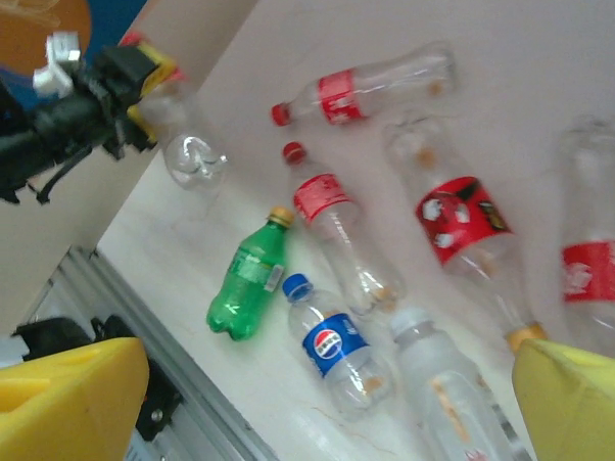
### Of the red-labelled bottle seen at (473, 241) or the blue-labelled bottle seen at (358, 379), which one would someone be wrong to call the one on the right in this photo?
A. the red-labelled bottle
B. the blue-labelled bottle
B

### To crop the red-labelled bottle seen at (473, 241) out of this picture while leaving the blue-labelled bottle seen at (358, 379) in, which edge, left or right, should the crop come from?
A. right
B. left
A

### If y coordinates were measured upward from the bottom edge of the photo, which of the red-labelled bottle seen at (473, 241) or the blue-labelled bottle seen at (358, 379) would have the smaller y?
A. the blue-labelled bottle
B. the red-labelled bottle
A

